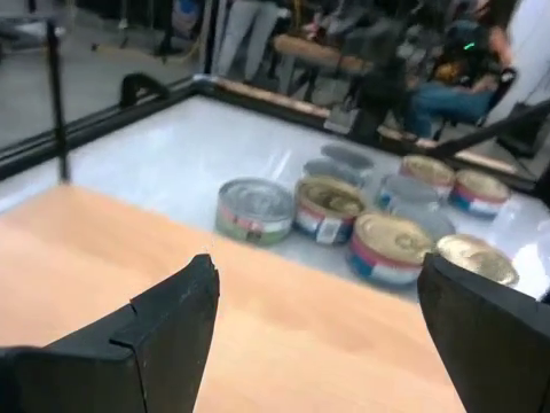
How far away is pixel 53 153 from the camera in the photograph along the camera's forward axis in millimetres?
431

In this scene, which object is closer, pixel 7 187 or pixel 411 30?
pixel 7 187

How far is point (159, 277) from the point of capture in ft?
0.84

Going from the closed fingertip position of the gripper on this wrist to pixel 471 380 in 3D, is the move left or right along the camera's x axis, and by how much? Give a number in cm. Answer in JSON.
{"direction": "right", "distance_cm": 3.0}

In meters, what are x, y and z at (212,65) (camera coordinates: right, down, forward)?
(-0.144, -0.325, 0.864)

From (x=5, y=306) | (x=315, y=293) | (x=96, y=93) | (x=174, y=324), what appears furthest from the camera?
(x=96, y=93)

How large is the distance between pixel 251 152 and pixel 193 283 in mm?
477

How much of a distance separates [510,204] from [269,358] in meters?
0.54

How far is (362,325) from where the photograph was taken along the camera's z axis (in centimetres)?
26.0

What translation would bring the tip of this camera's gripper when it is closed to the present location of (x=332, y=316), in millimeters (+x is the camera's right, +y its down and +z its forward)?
(28, 58, 152)

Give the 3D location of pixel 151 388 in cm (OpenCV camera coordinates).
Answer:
(-2.2, 3.2, 6.5)

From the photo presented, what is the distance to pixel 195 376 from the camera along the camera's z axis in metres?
0.09

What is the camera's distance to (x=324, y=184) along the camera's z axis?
44.6cm

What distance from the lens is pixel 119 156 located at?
463 millimetres

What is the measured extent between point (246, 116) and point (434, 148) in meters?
0.38

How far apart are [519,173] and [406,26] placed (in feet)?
1.42

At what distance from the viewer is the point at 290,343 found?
0.23m

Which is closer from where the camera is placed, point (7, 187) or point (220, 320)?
point (220, 320)

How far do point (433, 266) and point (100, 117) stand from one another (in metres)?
0.53

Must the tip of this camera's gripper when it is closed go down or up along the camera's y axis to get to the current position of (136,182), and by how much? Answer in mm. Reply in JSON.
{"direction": "up", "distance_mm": 47}

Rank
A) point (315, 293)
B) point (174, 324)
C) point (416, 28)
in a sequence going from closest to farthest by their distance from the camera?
1. point (174, 324)
2. point (315, 293)
3. point (416, 28)

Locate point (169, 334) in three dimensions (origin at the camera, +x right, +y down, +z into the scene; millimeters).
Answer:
(-20, 24, 71)

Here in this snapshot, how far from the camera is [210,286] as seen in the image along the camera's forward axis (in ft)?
0.31

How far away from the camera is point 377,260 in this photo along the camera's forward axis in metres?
0.37

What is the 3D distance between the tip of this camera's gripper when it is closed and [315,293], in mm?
173

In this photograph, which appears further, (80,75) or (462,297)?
(80,75)
